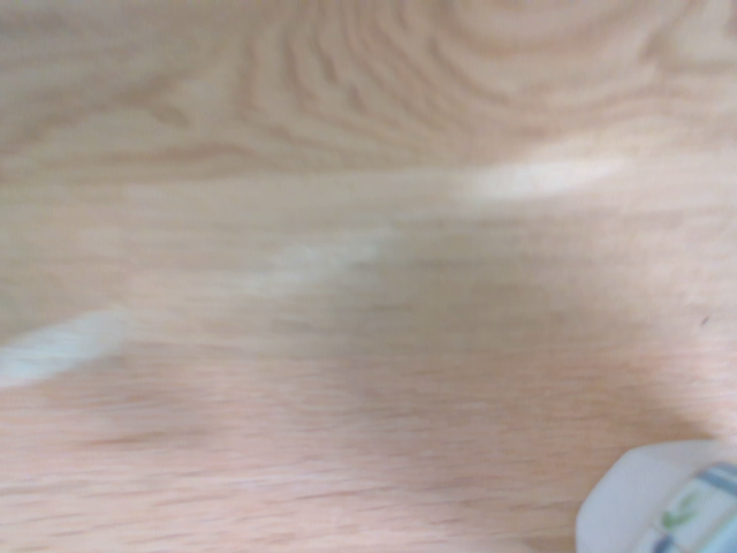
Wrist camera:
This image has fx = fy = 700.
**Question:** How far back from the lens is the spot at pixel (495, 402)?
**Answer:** 19 cm from the camera.

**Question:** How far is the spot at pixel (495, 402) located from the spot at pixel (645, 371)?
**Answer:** Looks like 4 cm.

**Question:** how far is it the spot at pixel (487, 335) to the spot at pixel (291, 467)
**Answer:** Just about 6 cm.

